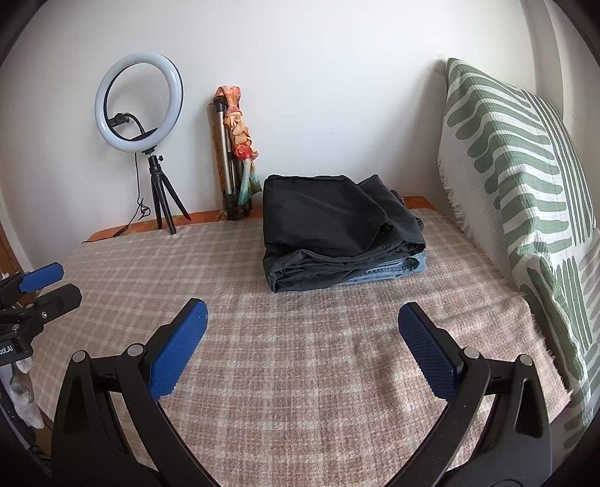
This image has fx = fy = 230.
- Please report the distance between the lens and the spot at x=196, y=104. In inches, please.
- 19.0 in
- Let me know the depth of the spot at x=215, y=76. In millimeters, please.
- 448 mm
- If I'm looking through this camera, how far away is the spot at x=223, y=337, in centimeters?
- 28.0 cm
